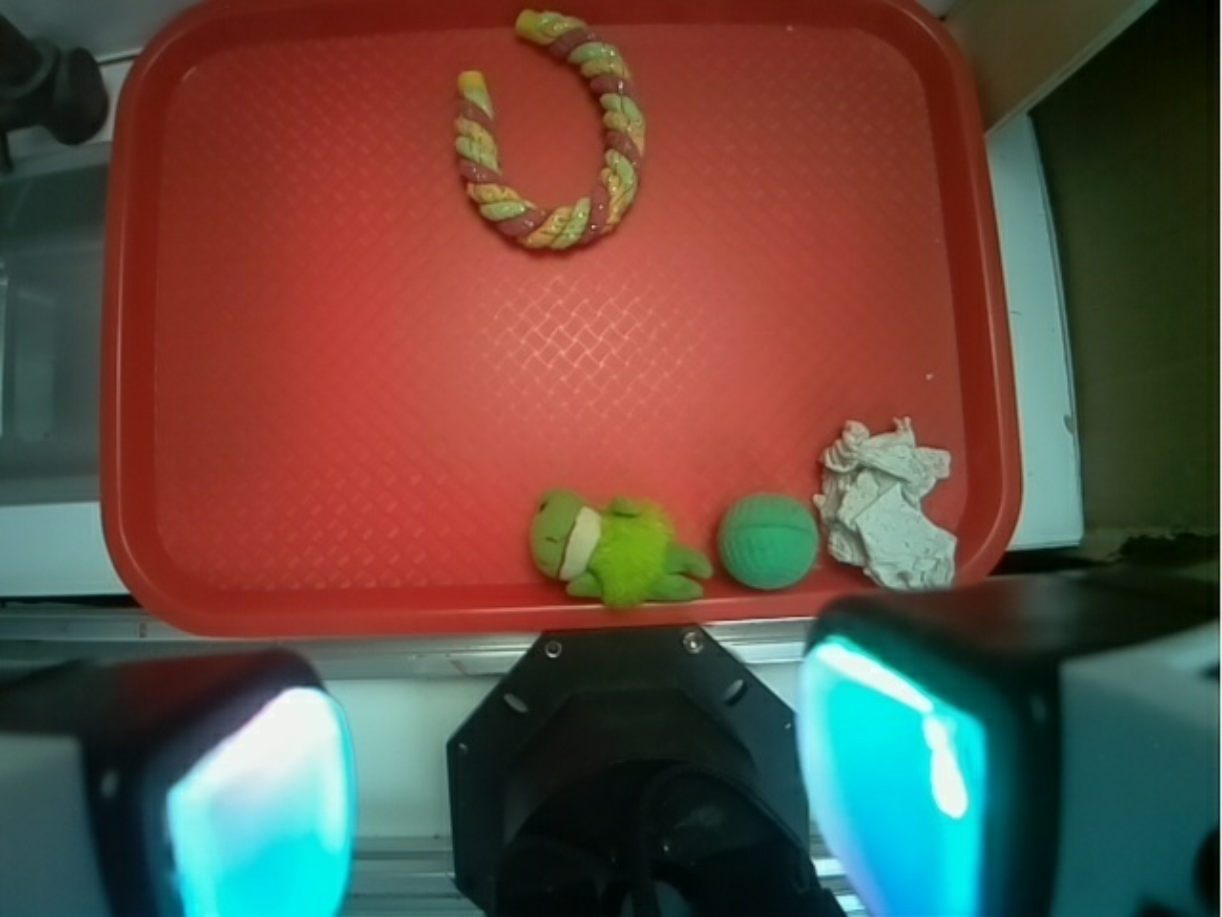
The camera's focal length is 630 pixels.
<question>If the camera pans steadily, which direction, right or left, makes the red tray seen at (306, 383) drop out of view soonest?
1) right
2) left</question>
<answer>1) right</answer>
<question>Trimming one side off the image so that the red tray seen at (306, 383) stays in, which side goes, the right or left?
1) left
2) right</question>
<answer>2) right</answer>
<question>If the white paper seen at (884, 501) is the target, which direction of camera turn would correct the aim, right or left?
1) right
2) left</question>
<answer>1) right</answer>
